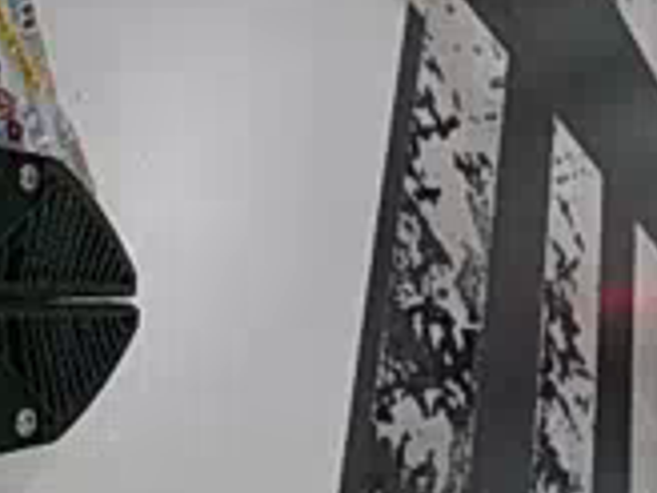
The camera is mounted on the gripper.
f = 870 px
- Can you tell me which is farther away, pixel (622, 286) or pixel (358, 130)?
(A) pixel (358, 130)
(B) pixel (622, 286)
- (B)
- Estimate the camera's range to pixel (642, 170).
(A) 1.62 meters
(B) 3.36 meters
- (B)
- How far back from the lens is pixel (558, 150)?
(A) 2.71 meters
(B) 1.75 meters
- (A)
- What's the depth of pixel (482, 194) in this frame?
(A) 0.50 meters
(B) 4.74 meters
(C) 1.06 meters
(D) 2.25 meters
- (D)
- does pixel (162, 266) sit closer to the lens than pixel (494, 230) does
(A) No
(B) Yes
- (B)
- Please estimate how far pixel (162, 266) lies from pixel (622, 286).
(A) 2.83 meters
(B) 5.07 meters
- (A)
